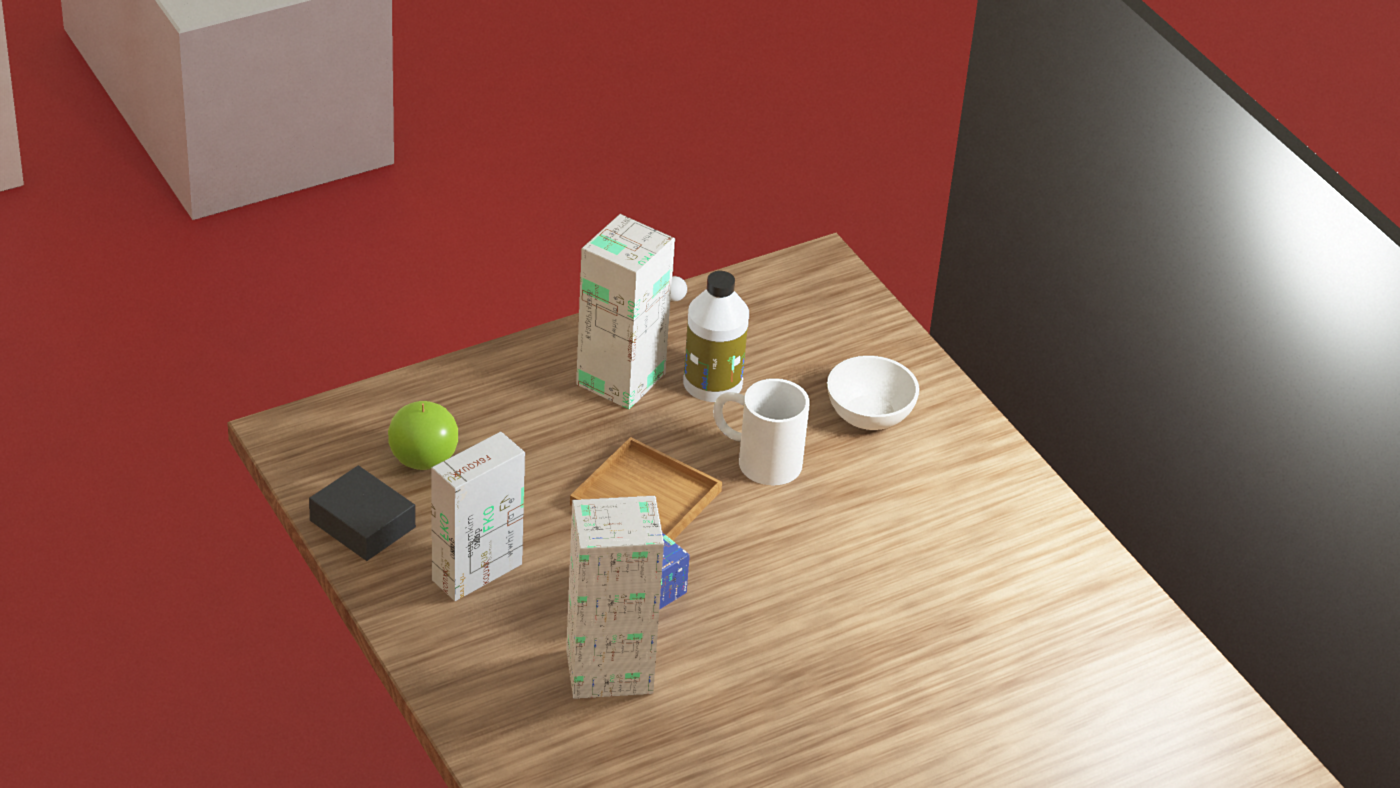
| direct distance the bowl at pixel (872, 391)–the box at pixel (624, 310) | 1.0 feet |
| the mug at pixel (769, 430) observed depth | 10.0 feet |
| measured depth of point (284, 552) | 13.9 feet |
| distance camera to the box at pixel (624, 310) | 10.1 feet |
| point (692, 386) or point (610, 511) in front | point (610, 511) |
